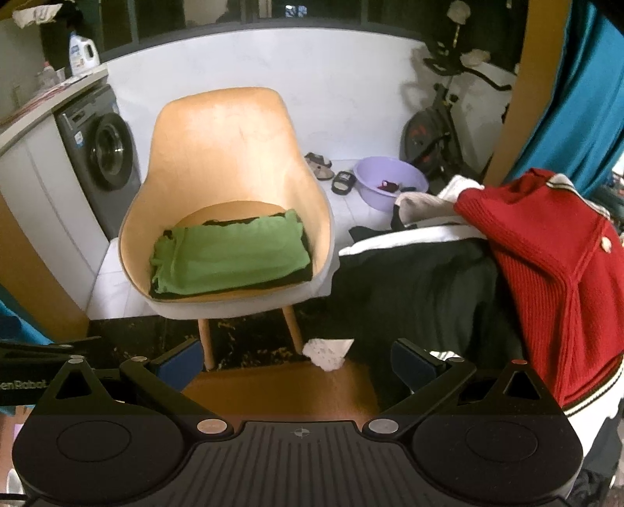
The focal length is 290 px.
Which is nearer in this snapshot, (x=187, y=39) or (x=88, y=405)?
(x=88, y=405)

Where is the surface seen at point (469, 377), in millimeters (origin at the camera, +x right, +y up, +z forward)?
(51, -31, 73)

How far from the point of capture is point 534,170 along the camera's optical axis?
45.7cm

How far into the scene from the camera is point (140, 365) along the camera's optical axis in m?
0.083

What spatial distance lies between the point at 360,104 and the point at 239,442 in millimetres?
1967

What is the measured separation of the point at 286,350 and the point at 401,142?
1.590 meters

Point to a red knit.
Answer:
(554, 265)

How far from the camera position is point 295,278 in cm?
71.3

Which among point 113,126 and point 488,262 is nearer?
point 488,262

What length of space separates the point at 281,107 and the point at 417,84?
1.326 meters

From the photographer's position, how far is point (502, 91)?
1039 millimetres

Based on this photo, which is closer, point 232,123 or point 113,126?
point 232,123

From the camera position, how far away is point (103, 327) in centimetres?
109.4

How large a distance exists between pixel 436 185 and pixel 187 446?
1796 mm

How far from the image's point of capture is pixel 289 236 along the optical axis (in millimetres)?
776

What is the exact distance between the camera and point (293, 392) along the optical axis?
93.5cm

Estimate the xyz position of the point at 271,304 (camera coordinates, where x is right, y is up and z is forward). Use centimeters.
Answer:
(-6.4, -7.8, 71.7)

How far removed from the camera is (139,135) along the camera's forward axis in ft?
5.136
